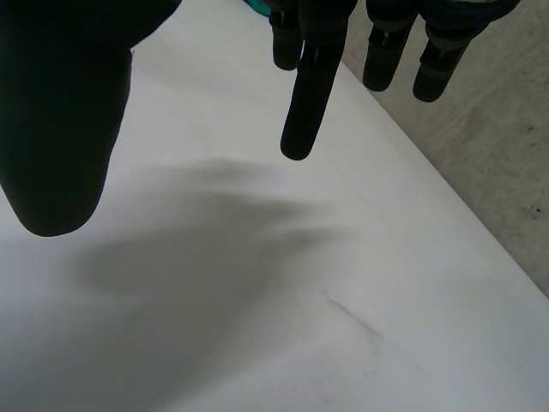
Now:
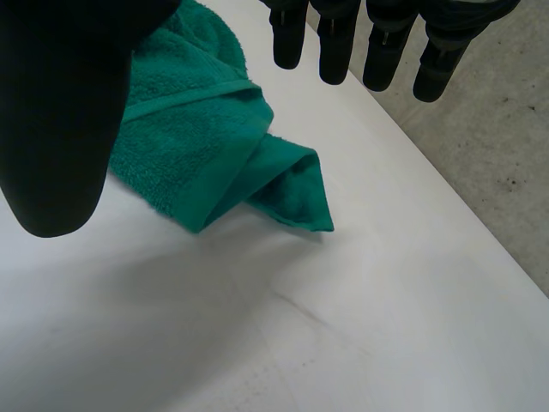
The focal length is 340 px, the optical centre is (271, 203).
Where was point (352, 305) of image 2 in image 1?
[401, 318]
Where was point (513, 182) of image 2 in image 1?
[538, 210]
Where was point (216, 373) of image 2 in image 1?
[285, 376]
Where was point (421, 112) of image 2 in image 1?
[443, 138]
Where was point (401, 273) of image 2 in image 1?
[441, 291]
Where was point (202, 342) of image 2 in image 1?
[269, 342]
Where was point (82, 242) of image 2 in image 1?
[153, 231]
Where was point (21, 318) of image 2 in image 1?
[101, 300]
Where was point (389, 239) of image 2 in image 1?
[426, 257]
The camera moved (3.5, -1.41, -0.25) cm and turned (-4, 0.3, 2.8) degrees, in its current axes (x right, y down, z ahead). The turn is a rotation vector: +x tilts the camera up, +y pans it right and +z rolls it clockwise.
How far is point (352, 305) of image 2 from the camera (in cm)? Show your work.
In image 1: (401, 318)
Lens distortion: small
With the camera's turn undone = (401, 318) rotated by (4, -0.3, -2.8) degrees = (401, 286)
Parallax in x = 401 - 352 = 49 px
Pixels from centre = 401 - 271 = 130 px
Depth = (focal length * move right - pixels from centre * move ahead) / parallax = (340 * 3.5 - 130 * (-0.25)) / 49 = (1190 - (-32.5)) / 49 = 1222.5 / 49 = 24.9 cm
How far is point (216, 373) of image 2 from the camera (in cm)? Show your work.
In image 1: (285, 376)
Lens distortion: small
With the camera's turn undone = (285, 376) rotated by (4, -0.3, -2.8) degrees = (290, 346)
Parallax in x = 290 - 216 = 74 px
Pixels from centre = 290 - 271 = 19 px
Depth = (focal length * move right - pixels from centre * move ahead) / parallax = (340 * 3.5 - 19 * (-0.25)) / 74 = (1190 - (-4.75)) / 74 = 1194.75 / 74 = 16.1 cm
